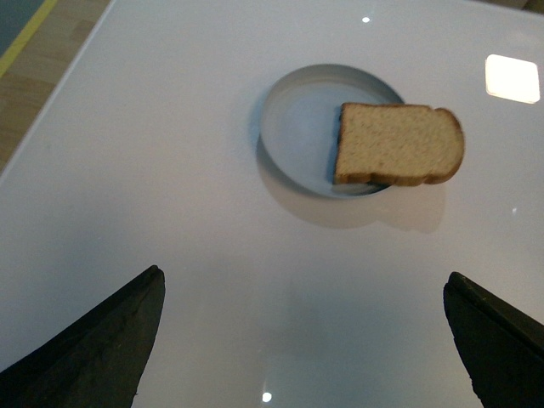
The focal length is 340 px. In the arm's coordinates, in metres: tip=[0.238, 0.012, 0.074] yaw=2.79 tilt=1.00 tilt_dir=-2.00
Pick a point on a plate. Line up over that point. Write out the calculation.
Plate: pixel (298, 118)
Going straight down, the gripper lands at: (246, 348)
Gap right in the picture ≈ 0.054 m
Gap up in the picture ≈ 0.274 m
Picture right, in the arm's axes = (cos(yaw), sin(yaw)) = (cos(2.79), sin(2.79)) = (-0.939, 0.344)
Picture up, in the arm's axes = (-sin(yaw), cos(yaw)) = (-0.344, -0.939)
Move = gap right * picture right + gap up * picture up = 0.054 * (-0.939, 0.344) + 0.274 * (-0.344, -0.939) = (-0.145, -0.239) m
Target = tip + move = (0.238, 0.012) + (-0.145, -0.239) = (0.093, -0.227) m
Distance to move = sqrt((-0.145)^2 + (-0.239)^2) = 0.280 m
Lined up already (within 0.02 m)? 0.280 >= 0.02, so no
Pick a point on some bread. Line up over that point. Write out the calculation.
Bread: pixel (395, 143)
Going straight down, the gripper lands at: (246, 348)
Gap right in the picture ≈ 0.156 m
Gap up in the picture ≈ 0.215 m
Picture right, in the arm's axes = (cos(yaw), sin(yaw)) = (cos(2.79), sin(2.79)) = (-0.939, 0.344)
Picture up, in the arm's axes = (-sin(yaw), cos(yaw)) = (-0.344, -0.939)
Move = gap right * picture right + gap up * picture up = 0.156 * (-0.939, 0.344) + 0.215 * (-0.344, -0.939) = (-0.220, -0.148) m
Target = tip + move = (0.238, 0.012) + (-0.220, -0.148) = (0.018, -0.136) m
Distance to move = sqrt((-0.220)^2 + (-0.148)^2) = 0.265 m
Lined up already (within 0.02 m)? 0.265 >= 0.02, so no
